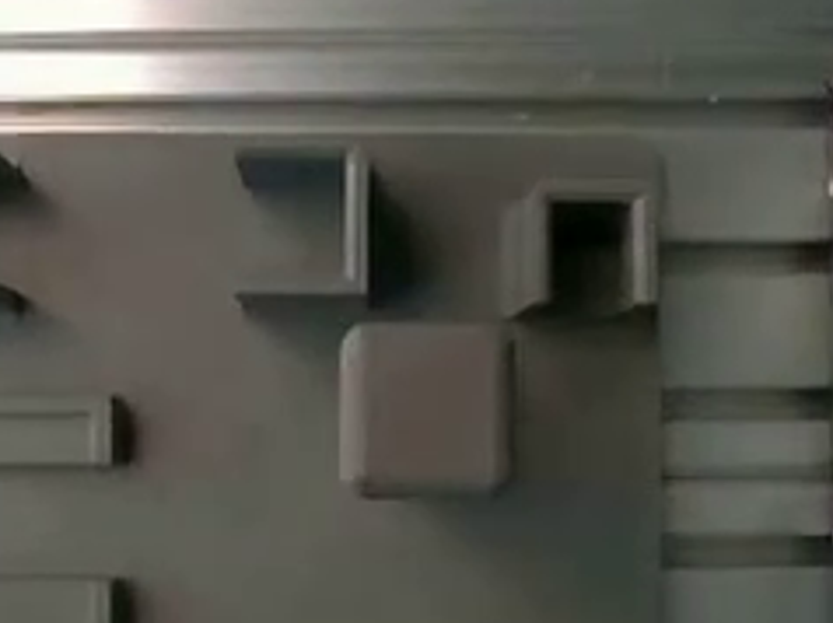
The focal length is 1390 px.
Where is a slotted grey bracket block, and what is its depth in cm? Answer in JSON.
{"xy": [575, 236], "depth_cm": 35.2}
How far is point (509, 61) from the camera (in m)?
0.38
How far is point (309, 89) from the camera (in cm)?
37.7
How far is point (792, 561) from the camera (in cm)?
37.5
